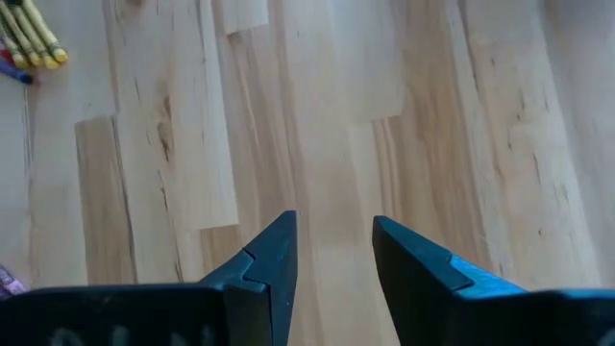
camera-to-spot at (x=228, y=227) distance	0.228 m
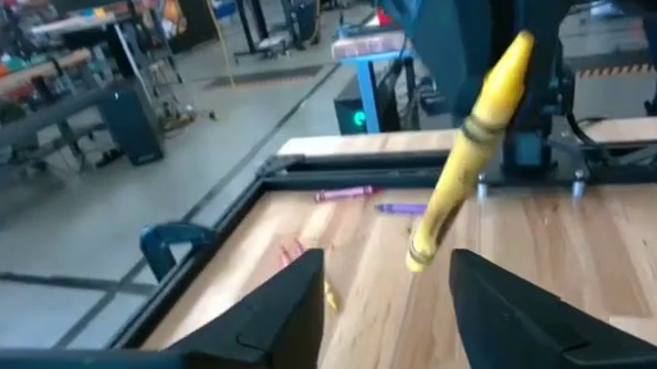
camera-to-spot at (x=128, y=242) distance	2.345 m
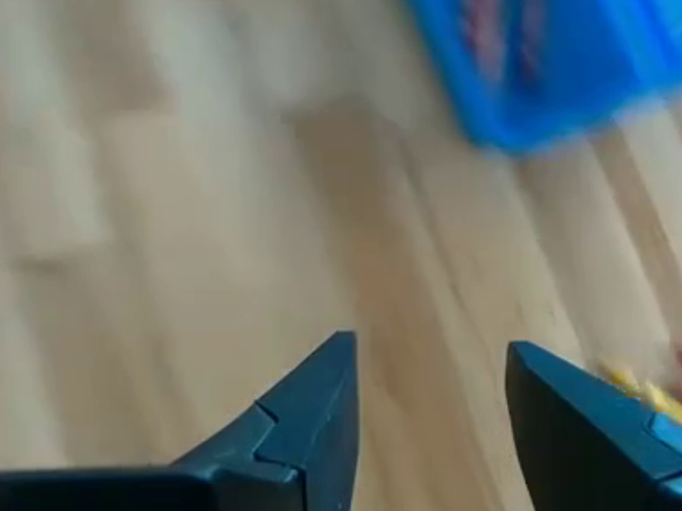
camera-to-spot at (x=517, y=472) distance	0.249 m
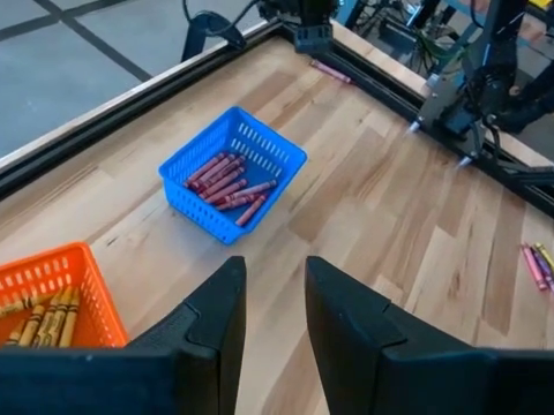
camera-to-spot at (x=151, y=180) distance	0.426 m
